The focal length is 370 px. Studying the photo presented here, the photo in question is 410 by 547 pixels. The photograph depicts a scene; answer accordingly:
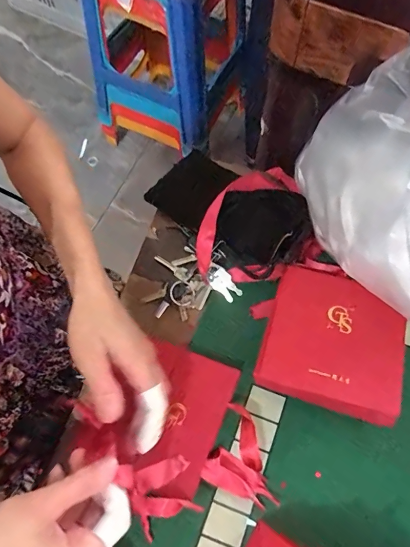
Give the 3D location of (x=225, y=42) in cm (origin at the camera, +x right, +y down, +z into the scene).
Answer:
(6.1, -65.8, 110.6)

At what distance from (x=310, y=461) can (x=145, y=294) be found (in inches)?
10.61

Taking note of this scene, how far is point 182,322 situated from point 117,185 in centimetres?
79.3

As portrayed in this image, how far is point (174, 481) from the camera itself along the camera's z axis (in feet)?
1.14

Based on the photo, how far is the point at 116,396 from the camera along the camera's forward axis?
0.970 feet

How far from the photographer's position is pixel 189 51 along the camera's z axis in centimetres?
84.9

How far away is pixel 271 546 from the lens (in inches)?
12.58

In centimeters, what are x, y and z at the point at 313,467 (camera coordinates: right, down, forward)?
(11.5, 20.4, 36.9)

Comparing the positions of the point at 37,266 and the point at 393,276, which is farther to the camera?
the point at 37,266

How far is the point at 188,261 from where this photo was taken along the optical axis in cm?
47.2

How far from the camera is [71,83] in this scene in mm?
1290

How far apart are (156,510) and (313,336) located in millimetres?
231

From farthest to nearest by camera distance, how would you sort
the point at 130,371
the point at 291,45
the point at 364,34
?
1. the point at 291,45
2. the point at 364,34
3. the point at 130,371

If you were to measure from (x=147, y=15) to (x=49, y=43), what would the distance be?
0.93 m

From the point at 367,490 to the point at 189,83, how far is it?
2.925ft

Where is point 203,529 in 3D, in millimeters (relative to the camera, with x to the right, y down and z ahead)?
(-2, 253, 348)

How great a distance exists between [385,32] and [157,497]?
47.2cm

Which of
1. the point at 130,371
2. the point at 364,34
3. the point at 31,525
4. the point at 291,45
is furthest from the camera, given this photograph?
the point at 291,45

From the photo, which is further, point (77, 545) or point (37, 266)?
point (37, 266)

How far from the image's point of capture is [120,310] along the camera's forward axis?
1.130 feet

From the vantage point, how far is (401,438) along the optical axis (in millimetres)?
378

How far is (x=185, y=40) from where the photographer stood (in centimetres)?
82.9

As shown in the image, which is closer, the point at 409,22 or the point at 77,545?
the point at 77,545
